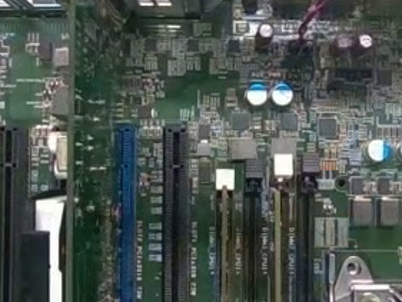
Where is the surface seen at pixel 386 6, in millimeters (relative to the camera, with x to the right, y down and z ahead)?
(68, -53, 202)

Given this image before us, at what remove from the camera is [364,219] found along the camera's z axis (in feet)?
0.685

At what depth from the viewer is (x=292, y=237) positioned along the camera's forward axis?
212 millimetres

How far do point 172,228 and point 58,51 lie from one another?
0.263 ft

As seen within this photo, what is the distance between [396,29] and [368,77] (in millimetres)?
22

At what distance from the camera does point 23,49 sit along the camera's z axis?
8.77 inches

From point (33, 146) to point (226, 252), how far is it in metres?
0.084

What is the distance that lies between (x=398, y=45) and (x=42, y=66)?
0.138 m

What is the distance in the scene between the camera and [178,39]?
0.721 feet

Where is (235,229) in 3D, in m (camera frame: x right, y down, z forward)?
(0.013, 0.030, 0.213)

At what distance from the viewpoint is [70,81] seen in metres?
0.147

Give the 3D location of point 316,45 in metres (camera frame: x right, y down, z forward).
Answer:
(0.045, -0.041, 0.216)

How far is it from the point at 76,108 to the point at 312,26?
0.107 meters

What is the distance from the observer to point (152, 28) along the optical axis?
0.724ft

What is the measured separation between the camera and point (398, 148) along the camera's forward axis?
20.8 cm

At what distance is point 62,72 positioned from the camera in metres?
0.222

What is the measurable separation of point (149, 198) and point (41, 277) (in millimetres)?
74

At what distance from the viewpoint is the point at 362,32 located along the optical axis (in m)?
0.215
